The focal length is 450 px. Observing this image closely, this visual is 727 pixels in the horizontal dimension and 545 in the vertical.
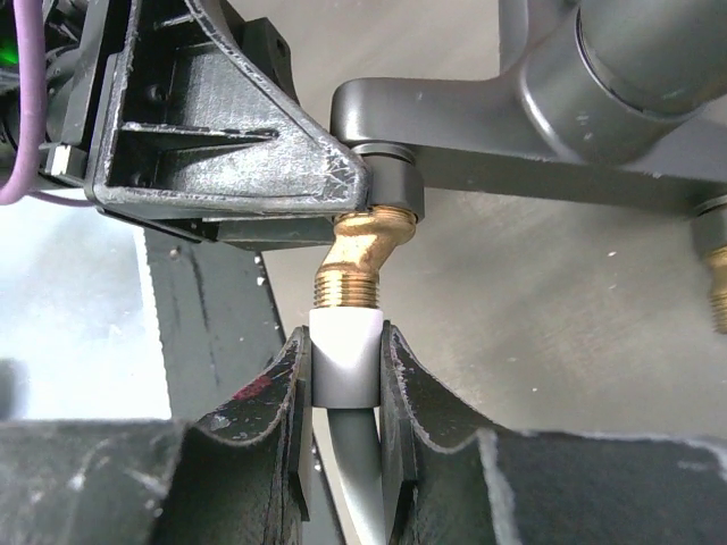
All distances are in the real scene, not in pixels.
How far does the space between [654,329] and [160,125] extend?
20.6 centimetres

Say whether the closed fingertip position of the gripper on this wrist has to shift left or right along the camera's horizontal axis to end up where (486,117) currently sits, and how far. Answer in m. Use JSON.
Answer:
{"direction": "right", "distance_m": 0.041}

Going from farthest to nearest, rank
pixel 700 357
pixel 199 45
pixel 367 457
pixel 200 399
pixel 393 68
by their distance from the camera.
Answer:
pixel 200 399
pixel 393 68
pixel 700 357
pixel 199 45
pixel 367 457

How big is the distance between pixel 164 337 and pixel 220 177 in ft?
0.864

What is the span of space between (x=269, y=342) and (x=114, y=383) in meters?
0.177

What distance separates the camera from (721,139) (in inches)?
6.08

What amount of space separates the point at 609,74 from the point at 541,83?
20 millimetres

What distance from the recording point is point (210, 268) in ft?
1.138

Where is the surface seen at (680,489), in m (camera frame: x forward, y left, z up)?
(0.031, -0.023, -0.015)

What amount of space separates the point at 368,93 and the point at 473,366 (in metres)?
0.148

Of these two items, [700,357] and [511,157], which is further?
[700,357]

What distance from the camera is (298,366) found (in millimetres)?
106

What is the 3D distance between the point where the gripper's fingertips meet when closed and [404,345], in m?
0.029

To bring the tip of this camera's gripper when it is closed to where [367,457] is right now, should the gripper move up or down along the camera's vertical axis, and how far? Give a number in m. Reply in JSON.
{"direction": "down", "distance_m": 0.028}

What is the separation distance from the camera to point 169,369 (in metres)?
0.345

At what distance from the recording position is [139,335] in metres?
0.375

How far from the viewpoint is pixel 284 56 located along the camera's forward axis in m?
0.204

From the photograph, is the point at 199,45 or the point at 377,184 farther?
the point at 199,45

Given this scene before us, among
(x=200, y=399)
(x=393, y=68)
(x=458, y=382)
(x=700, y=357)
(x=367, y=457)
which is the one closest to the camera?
(x=367, y=457)

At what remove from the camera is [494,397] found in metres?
0.218

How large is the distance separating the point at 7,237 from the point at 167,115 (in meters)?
0.580

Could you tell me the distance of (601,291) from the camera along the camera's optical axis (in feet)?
0.667

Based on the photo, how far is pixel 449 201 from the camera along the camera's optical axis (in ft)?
0.834

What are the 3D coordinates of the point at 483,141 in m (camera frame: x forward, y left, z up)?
(0.132, -0.036, 0.040)

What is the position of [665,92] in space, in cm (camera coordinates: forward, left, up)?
(10.9, -7.5, 4.6)

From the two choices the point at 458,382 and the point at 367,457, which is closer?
the point at 367,457

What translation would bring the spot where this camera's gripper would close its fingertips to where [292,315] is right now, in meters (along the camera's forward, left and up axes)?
(0.149, 0.044, -0.006)
